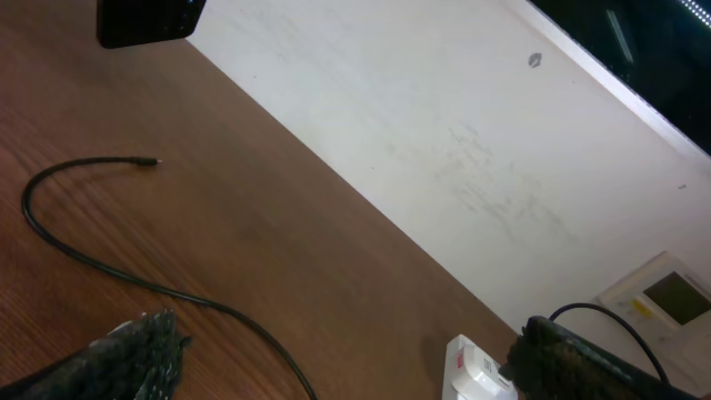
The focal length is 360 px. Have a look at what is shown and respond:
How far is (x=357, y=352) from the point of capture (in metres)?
0.35

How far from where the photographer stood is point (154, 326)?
0.08 m

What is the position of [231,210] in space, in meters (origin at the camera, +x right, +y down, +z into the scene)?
(-0.130, 0.013, 0.390)

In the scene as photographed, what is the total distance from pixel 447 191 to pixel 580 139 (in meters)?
0.21

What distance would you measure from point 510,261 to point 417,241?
0.16m

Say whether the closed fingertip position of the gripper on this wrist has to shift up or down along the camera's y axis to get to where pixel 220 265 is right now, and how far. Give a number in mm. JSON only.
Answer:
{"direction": "down", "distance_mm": 25}

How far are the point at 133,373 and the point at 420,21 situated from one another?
0.58m

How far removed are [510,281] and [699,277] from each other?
260mm

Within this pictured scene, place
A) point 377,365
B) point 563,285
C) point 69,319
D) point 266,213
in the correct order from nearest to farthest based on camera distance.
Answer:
point 69,319, point 377,365, point 266,213, point 563,285

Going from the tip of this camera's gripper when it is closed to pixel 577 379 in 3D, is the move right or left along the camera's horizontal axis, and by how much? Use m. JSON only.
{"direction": "right", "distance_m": 0.045}

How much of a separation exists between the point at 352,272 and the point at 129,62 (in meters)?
0.41

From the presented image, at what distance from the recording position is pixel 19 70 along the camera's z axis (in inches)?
13.53

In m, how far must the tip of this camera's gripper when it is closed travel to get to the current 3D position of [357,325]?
0.30

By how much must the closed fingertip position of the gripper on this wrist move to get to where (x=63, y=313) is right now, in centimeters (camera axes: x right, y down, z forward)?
(-17.6, 3.6, 12.3)

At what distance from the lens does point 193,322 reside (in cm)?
26.7

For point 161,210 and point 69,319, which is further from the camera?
point 161,210

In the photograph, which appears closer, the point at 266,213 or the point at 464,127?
the point at 266,213

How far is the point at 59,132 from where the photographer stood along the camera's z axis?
1.043ft

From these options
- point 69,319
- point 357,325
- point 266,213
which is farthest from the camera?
point 266,213

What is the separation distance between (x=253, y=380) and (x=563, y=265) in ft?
1.73

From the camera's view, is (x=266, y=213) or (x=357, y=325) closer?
(x=357, y=325)

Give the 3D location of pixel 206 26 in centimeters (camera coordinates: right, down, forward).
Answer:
(-26.1, -30.8, 63.8)

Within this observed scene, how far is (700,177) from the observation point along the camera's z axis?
1.645ft

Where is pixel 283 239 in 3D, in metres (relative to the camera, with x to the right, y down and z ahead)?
(-0.078, 0.046, 0.412)

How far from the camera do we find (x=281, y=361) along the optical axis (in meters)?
0.29

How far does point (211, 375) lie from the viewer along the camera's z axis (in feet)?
0.81

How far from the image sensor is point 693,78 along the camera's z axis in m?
0.48
